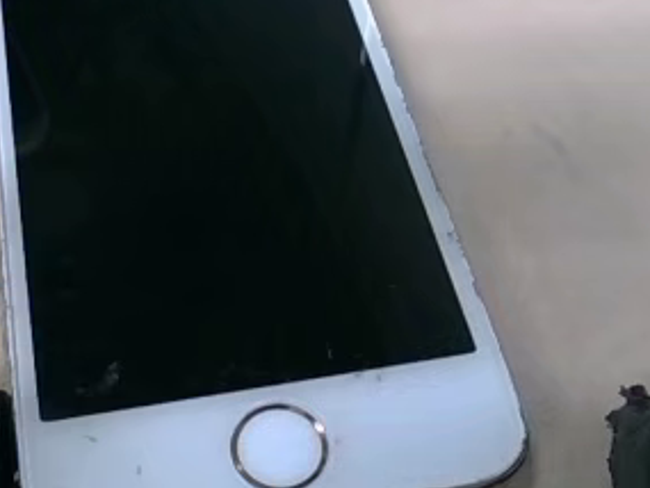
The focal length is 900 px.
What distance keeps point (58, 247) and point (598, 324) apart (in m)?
0.068

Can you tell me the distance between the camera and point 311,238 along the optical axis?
0.112 meters

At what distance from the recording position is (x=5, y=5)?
130mm

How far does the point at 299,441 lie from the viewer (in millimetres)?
95

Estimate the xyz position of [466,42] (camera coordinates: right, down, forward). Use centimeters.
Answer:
(2.1, -3.0, 14.6)

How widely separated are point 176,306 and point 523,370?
0.044m

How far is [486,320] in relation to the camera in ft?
0.353

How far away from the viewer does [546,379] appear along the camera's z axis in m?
0.114

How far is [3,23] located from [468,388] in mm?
82

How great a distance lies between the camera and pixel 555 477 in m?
0.106

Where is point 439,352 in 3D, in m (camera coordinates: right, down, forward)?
(0.013, 0.012, 0.104)

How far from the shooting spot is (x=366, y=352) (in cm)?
10.3

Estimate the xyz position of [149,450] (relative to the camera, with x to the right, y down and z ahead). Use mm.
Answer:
(-18, 22, 93)

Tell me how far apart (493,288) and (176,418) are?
48 mm

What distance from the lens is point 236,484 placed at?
0.300 ft

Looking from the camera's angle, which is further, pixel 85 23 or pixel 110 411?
pixel 85 23

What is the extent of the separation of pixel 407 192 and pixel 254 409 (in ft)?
0.121

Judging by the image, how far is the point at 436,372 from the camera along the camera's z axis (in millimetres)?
102

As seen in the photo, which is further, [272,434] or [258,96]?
[258,96]

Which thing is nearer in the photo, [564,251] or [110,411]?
[110,411]

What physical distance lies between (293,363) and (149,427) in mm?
18
